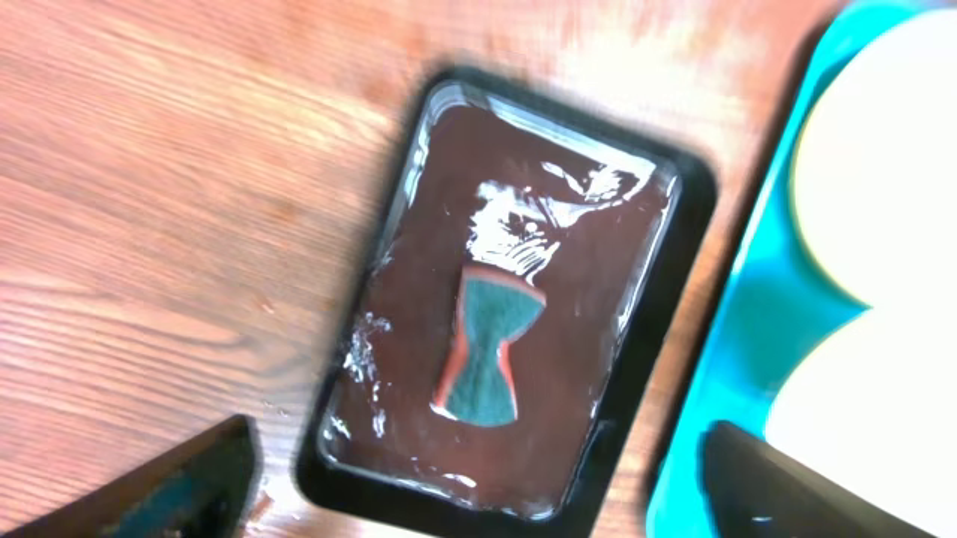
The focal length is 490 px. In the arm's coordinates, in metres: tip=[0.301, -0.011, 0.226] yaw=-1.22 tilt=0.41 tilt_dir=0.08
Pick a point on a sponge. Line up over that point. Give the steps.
Sponge: at (500, 307)
Going straight down, the gripper lands at: (437, 302)
Offset right in the image ≈ 0.040 m
Offset up in the image ≈ -0.003 m
Image right, in the arm's axes = (cos(yaw), sin(yaw)) = (cos(-1.22), sin(-1.22)) = (0.344, -0.939)
Image up, in the arm's axes = (-sin(yaw), cos(yaw)) = (0.939, 0.344)
Move = offset right × image right + offset up × image up = 0.040 × (0.344, -0.939) + (-0.003) × (0.939, 0.344) = (0.011, -0.039) m
New position = tip + move = (0.301, -0.011) + (0.011, -0.039) = (0.312, -0.050) m
Length of the move = √(0.011² + (-0.039)²) = 0.041 m
Lined up before moving (within 0.02 m)? 0.041 ≥ 0.02, so no
